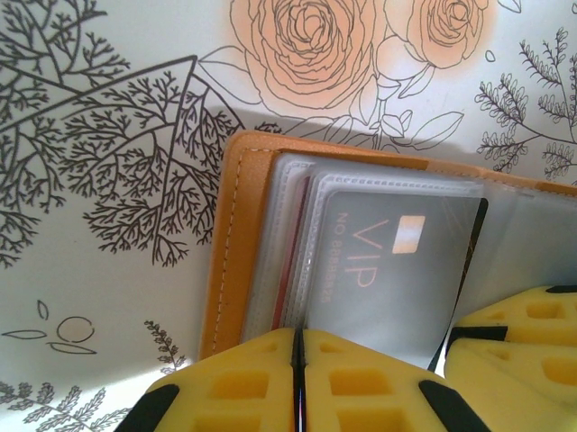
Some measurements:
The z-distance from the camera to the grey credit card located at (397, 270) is 9.7 cm.
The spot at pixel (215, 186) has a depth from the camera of 8.5 cm.
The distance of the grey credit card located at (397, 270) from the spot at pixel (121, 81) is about 8.1 cm.
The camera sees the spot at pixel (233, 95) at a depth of 8.0 cm.
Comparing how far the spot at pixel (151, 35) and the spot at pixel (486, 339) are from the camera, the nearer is the spot at pixel (151, 35).
